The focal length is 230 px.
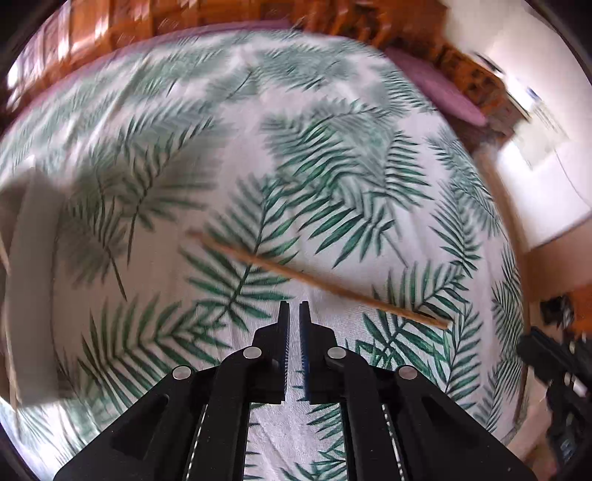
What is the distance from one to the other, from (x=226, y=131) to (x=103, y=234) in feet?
0.447

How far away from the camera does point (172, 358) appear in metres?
0.113

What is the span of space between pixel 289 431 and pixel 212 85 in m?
0.335

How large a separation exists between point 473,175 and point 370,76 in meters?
0.223

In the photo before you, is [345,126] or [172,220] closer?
[172,220]

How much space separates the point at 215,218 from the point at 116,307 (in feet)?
0.311

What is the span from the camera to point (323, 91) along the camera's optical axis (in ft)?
0.740

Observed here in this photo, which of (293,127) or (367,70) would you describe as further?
(367,70)

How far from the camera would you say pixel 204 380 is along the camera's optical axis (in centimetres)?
6.6

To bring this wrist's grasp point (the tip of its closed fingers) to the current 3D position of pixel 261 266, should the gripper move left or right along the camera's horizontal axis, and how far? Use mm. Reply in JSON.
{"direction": "left", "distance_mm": 21}

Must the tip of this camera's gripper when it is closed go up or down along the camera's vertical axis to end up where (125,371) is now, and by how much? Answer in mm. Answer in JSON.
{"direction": "down", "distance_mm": 43}

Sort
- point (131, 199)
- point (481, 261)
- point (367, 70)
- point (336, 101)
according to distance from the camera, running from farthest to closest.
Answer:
point (367, 70), point (336, 101), point (481, 261), point (131, 199)

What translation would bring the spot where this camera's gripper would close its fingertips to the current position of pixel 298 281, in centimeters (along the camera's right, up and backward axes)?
(0.2, 1.6, -1.2)

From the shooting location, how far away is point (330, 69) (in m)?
0.257

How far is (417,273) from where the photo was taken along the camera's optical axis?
160 mm

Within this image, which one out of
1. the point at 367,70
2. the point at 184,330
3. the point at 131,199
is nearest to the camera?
the point at 184,330

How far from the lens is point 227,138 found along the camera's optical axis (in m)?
0.174

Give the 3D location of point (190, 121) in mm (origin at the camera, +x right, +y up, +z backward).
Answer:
(-101, 125, -176)

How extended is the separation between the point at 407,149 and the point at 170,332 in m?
0.274

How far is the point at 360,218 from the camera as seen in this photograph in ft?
0.548

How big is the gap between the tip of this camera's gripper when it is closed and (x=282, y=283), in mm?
20

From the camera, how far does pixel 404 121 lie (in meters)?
0.235

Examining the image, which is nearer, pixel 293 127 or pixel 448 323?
pixel 448 323

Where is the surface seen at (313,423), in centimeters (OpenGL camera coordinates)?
(1.1, -10.7, -11.2)

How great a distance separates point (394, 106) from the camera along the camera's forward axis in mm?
247

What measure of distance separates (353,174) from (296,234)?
0.078 meters

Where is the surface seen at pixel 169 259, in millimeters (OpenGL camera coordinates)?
(-83, -5, -133)
